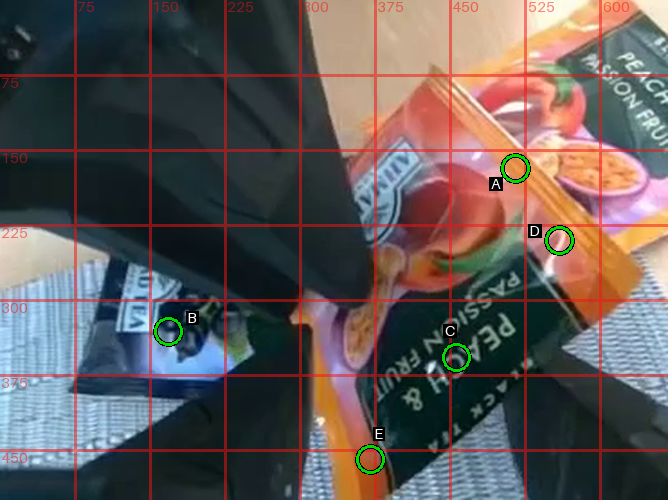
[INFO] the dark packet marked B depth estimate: 15.3 cm
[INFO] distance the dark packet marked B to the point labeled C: 8.4 cm
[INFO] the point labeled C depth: 9.9 cm
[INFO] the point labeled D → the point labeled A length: 1.7 cm
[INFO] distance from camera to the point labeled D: 9.3 cm
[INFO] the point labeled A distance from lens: 10.4 cm
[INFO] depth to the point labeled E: 10.6 cm
